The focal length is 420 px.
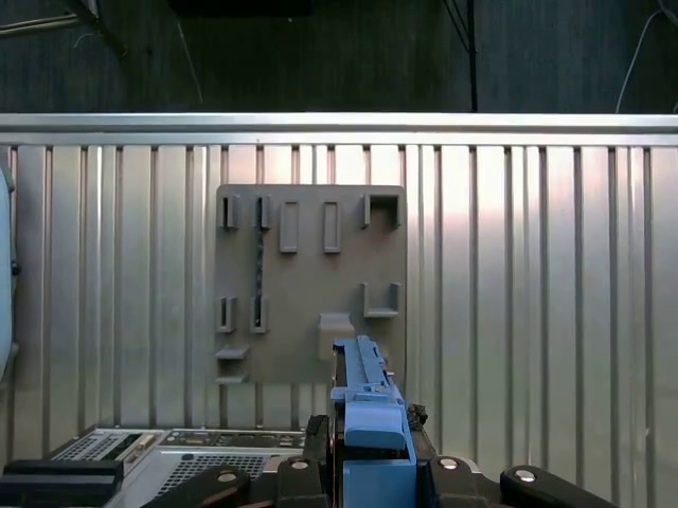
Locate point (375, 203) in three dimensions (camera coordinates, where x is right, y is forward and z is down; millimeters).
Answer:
(40, 456, -60)

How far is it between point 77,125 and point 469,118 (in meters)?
0.438

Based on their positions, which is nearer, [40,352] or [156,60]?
[40,352]

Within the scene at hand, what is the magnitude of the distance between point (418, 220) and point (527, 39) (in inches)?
46.14

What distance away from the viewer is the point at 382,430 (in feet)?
0.393

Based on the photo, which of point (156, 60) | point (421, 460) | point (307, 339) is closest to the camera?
point (421, 460)

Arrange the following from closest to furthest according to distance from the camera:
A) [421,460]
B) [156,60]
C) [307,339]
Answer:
[421,460] → [307,339] → [156,60]

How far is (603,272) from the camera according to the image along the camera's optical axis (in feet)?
1.535

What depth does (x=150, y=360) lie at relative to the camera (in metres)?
0.462

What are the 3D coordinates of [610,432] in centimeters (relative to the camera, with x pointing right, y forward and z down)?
(30.6, 46.7, 19.6)

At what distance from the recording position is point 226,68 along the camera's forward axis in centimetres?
129.7

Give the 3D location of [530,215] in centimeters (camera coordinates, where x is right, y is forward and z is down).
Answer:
(21.4, 46.8, -4.9)

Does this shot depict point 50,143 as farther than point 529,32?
No

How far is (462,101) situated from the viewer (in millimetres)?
1294

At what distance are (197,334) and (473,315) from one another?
1.007 feet

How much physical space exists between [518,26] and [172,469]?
149.4 centimetres

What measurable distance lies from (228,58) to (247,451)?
1236 mm

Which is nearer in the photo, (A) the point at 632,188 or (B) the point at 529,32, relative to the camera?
(A) the point at 632,188

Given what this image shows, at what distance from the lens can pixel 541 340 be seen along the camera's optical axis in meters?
0.467

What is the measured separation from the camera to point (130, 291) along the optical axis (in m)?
0.463

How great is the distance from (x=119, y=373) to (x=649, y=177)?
638 mm

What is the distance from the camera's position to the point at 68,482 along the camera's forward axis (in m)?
0.319

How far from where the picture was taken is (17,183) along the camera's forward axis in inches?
18.25
